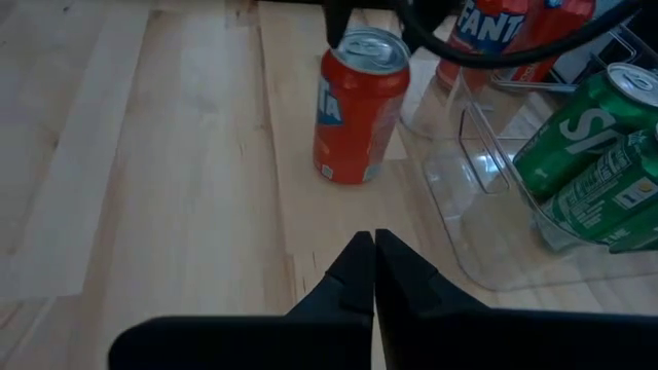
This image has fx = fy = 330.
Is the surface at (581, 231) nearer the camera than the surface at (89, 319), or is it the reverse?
The surface at (89, 319)
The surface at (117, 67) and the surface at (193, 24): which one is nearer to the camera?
The surface at (117, 67)
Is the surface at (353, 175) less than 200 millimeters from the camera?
No
